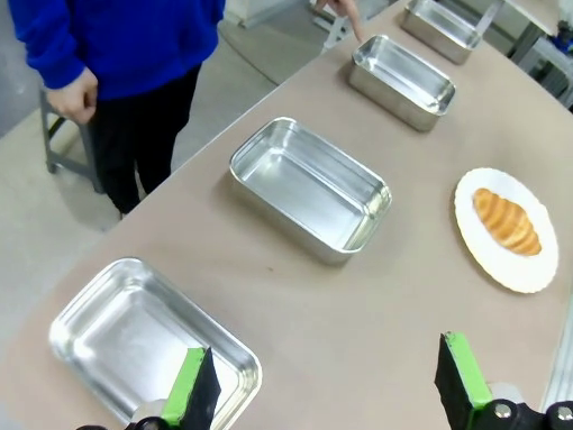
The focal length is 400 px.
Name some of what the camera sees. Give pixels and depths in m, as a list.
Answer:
- outermost pan (116, 336): 0.386 m

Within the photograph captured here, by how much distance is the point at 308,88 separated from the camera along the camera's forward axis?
646 millimetres

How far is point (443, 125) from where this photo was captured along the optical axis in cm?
69.2

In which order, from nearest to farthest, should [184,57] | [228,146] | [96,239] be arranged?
1. [228,146]
2. [184,57]
3. [96,239]

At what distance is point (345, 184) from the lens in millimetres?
542

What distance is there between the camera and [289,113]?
60.4 centimetres

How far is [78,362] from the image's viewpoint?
357 mm

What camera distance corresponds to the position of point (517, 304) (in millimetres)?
533

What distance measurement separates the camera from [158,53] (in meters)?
0.61

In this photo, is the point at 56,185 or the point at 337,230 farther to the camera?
the point at 56,185

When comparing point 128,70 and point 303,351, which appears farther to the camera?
point 128,70

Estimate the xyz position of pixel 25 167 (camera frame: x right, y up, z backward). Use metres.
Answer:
(-1.053, 0.206, -1.402)

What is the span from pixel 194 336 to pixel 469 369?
13.34 inches

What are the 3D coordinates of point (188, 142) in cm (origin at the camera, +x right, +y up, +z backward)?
(-41.1, 30.8, -164.6)

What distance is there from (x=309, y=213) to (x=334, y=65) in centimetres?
32.6

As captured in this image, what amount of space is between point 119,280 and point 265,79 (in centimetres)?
172.1

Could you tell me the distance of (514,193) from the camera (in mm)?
630

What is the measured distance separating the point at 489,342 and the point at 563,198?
418 millimetres
